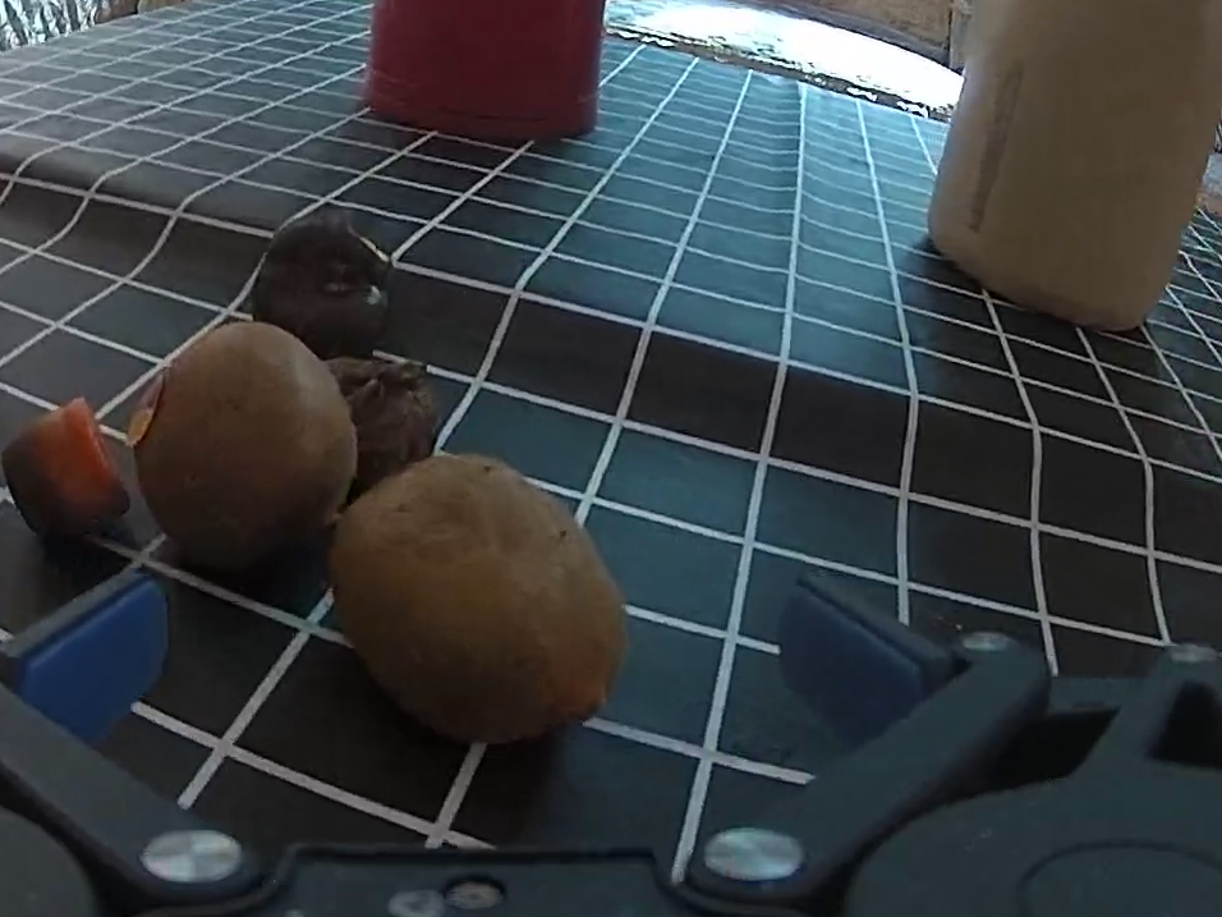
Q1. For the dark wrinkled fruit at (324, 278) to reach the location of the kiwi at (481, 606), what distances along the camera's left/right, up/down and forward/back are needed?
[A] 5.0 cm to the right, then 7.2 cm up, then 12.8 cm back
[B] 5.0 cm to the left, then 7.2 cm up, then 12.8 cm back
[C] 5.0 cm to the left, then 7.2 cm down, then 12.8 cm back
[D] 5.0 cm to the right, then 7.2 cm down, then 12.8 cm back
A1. [D] 5.0 cm to the right, then 7.2 cm down, then 12.8 cm back

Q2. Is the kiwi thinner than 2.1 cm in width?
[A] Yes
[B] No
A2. [B] No

